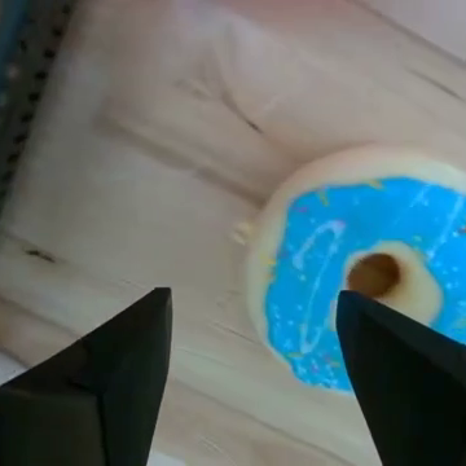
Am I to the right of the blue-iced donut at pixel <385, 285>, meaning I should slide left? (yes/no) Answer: No.
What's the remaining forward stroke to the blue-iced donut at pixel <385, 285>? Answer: Around 1.9 centimetres to go.
